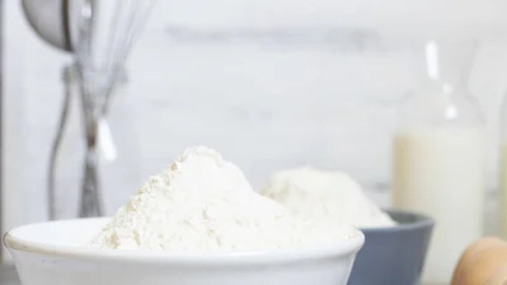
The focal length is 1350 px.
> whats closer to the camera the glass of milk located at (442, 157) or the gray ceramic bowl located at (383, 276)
The gray ceramic bowl
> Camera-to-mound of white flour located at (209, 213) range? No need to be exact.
~552 mm
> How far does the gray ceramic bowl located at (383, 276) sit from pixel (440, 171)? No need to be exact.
~160 mm
